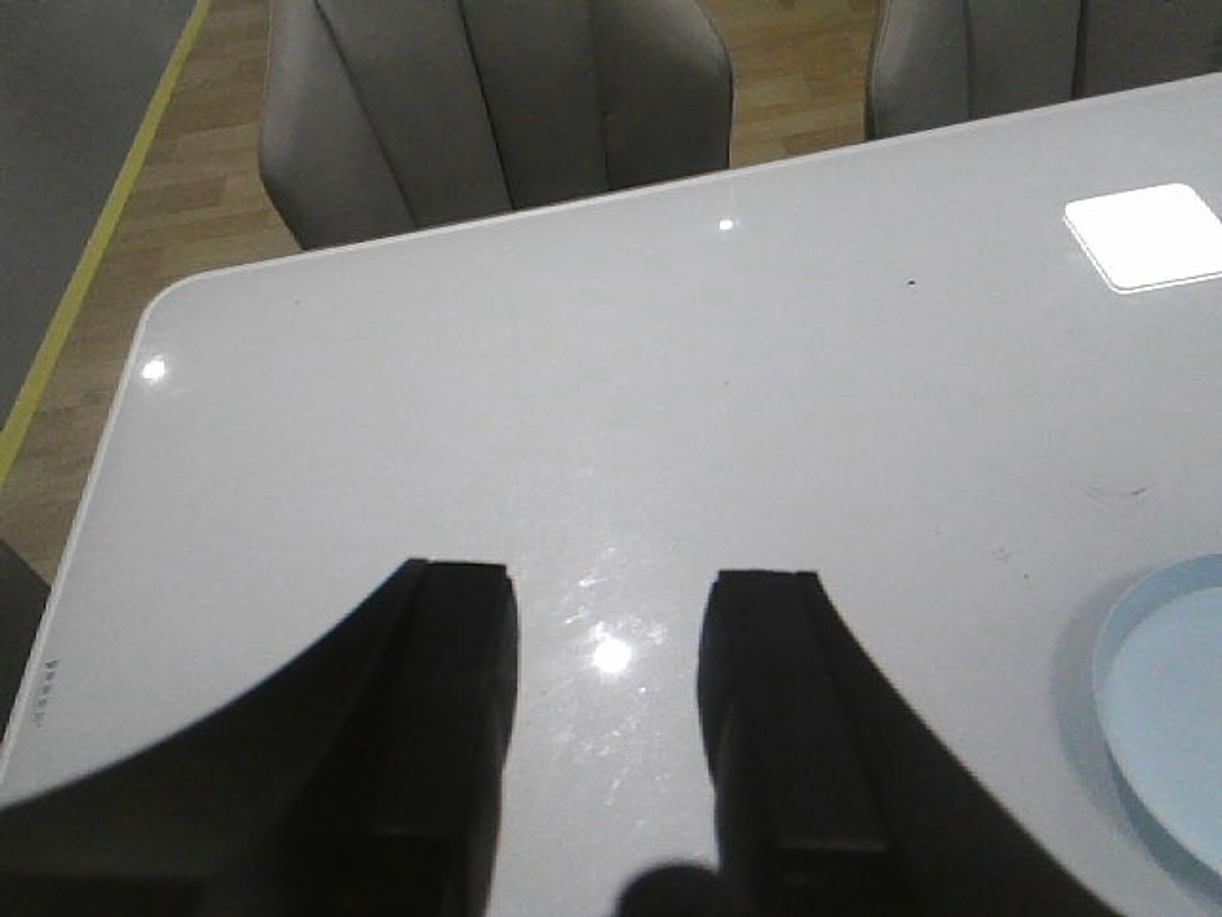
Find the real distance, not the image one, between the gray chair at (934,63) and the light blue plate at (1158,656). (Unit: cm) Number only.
62
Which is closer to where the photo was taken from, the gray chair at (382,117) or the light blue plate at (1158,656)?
light blue plate
